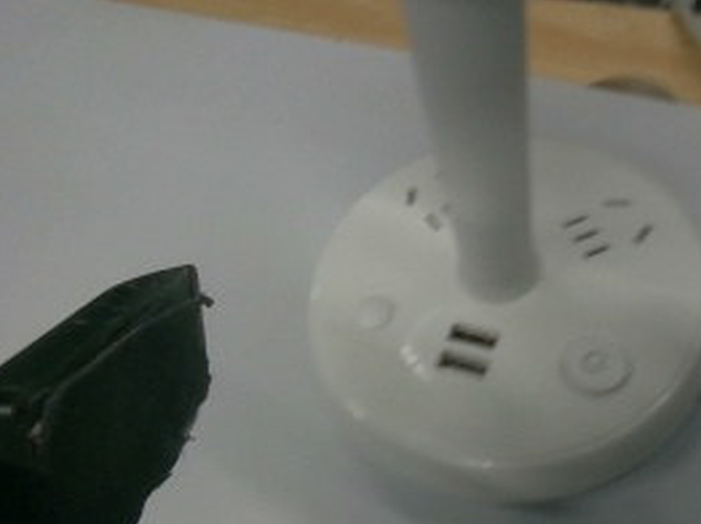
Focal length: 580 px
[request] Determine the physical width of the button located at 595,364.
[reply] 1.5 centimeters.
